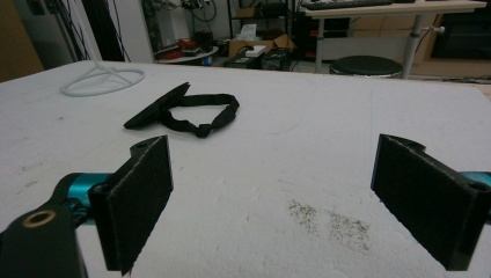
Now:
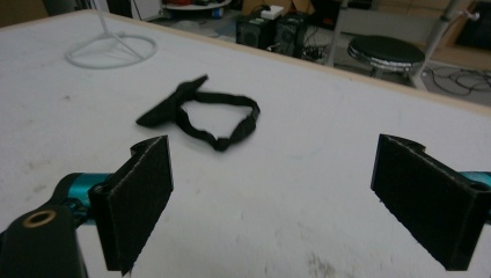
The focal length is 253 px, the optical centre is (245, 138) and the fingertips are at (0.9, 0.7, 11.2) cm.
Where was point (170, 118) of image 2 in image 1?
[155, 119]
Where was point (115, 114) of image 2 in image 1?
[104, 123]
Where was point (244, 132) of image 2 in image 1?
[224, 119]
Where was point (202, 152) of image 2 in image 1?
[185, 140]
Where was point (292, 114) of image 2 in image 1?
[270, 104]
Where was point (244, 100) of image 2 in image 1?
[224, 97]
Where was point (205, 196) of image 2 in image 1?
[188, 171]
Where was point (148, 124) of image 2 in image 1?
[135, 126]
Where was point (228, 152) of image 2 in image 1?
[210, 137]
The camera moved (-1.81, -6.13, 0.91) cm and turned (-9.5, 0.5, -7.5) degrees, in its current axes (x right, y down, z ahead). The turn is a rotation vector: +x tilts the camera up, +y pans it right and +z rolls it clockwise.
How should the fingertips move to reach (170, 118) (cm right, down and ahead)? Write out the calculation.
In image 1: (155, 119)
Lens distortion: small
With the camera's turn undone = (155, 119) rotated by (9.5, -0.5, 7.5) degrees = (156, 64)
Shift in y = 64 − 118 = -54 px
Pixels from centre = 64 − 138 = -74 px
Depth = (focal length × move down − pixels from centre × move ahead) ÷ shift = (253 × (-6.13) − (-74) × 0.91) ÷ (-54) = (-1550.89 − (-67.34)) ÷ (-54) = -1483.55 ÷ (-54) = 27.5 cm
Right of the camera = (x − centre x) × depth ÷ focal length = (170 − 245) × 27.5 ÷ 253 = -8.2 cm
Down from the camera = (y − centre y) × depth ÷ focal length = (118 − 138) × 27.5 ÷ 253 = -2.2 cm
From the fingertips = (right, down, depth) − fingertips = (-8.2, -2.2, 27.5) − (0.9, 0.7, 11.2) = (-9.1, -2.9, 16.3) cm
Between the fingers? no
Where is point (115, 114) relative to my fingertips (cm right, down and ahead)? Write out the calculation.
In image 1: (104, 123)
Lens distortion: small
With the camera's turn undone = (104, 123) rotated by (9.5, -0.5, 7.5) degrees = (103, 61)
Shift in y = 61 − 114 = -53 px
Pixels from centre = 61 − 138 = -77 px
Depth = (focal length × move down − pixels from centre × move ahead) ÷ shift = (253 × (-6.13) − (-77) × 0.91) ÷ (-53) = (-1550.89 − (-70.07)) ÷ (-53) = -1480.82 ÷ (-53) = 27.9 cm
Right of the camera ≈ -14.5 cm
Down from the camera ≈ -2.7 cm
From the fingertips = (right, down, depth) − fingertips = (-14.5, -2.7, 27.9) − (0.9, 0.7, 11.2) = (-15.4, -3.4, 16.7) cm
Between the fingers? no
